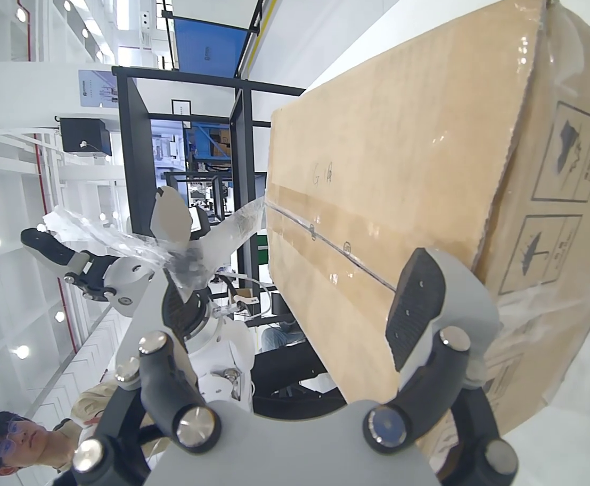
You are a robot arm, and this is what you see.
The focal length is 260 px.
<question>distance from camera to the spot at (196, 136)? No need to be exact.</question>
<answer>284 cm</answer>
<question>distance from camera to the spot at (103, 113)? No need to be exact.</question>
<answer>284 cm</answer>
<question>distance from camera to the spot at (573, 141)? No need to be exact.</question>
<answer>8 cm</answer>
